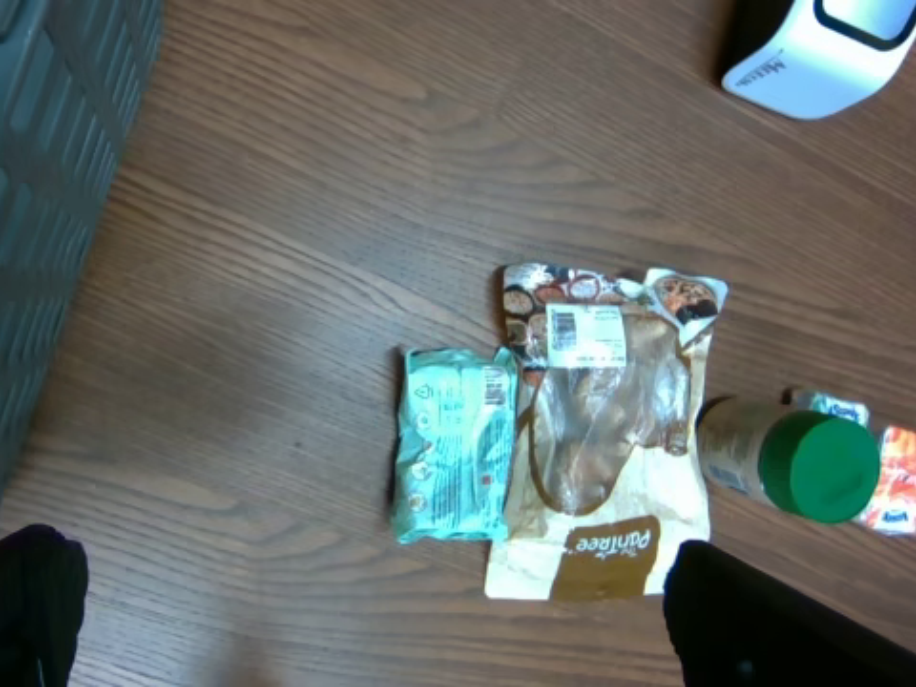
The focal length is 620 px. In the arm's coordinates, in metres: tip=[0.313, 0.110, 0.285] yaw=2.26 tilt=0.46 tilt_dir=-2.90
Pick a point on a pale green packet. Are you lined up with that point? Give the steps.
Pale green packet: pixel (460, 388)
Where the gripper would land: (268, 379)
Error right in the picture: about 0.115 m
Error up in the picture: about -0.003 m
Picture right, in the arm's axes = (cos(yaw), sin(yaw)) = (cos(2.26), sin(2.26)) = (-0.636, 0.772)
Picture up, in the arm's axes = (-sin(yaw), cos(yaw)) = (-0.772, -0.636)
Move = error right * picture right + error up * picture up = 0.115 * (-0.636, 0.772) + (-0.003) * (-0.772, -0.636) = (-0.071, 0.091) m
New position = tip + move = (0.313, 0.110) + (-0.071, 0.091) = (0.242, 0.201) m
Length of the move = sqrt((-0.071)^2 + 0.091^2) = 0.115 m
Lined up (within 0.02 m)? 0.115 >= 0.02, so no
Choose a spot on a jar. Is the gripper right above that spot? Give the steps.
Jar: pixel (792, 457)
Where the gripper would land: (268, 379)
Error right in the picture: about 0.301 m
Error up in the picture: about -0.040 m
Picture right, in the arm's axes = (cos(yaw), sin(yaw)) = (cos(2.26), sin(2.26)) = (-0.636, 0.772)
Picture up, in the arm's axes = (-sin(yaw), cos(yaw)) = (-0.772, -0.636)
Move = error right * picture right + error up * picture up = 0.301 * (-0.636, 0.772) + (-0.040) * (-0.772, -0.636) = (-0.161, 0.258) m
New position = tip + move = (0.313, 0.110) + (-0.161, 0.258) = (0.152, 0.368) m
Length of the move = sqrt((-0.161)^2 + 0.258^2) = 0.304 m
Lined up (within 0.02 m)? 0.304 >= 0.02, so no
